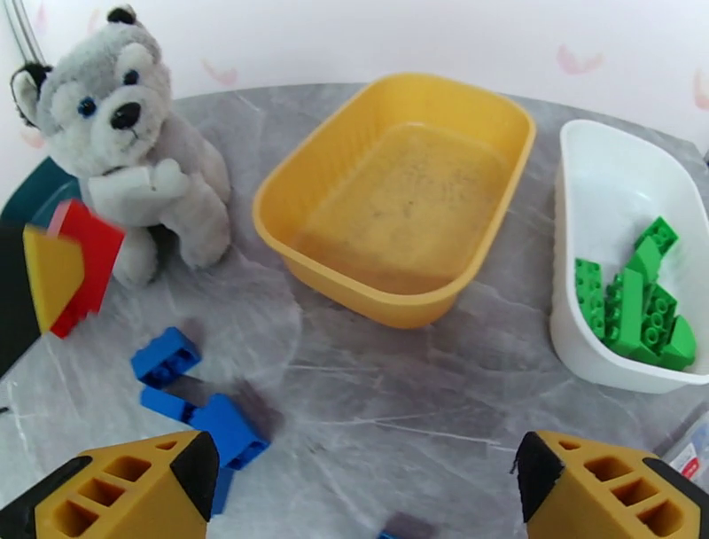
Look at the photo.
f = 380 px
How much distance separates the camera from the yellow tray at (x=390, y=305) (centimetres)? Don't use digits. Twenty-one centimetres
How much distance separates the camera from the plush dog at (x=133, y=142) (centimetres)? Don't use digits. Nineteen centimetres
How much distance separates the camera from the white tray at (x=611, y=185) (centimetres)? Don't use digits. Thirty-two centimetres
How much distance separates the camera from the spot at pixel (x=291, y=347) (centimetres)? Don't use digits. Twenty-six centimetres
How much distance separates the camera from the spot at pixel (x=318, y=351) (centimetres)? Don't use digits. Twenty-six centimetres
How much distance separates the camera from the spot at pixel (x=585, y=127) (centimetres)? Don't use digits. Twenty-nine centimetres
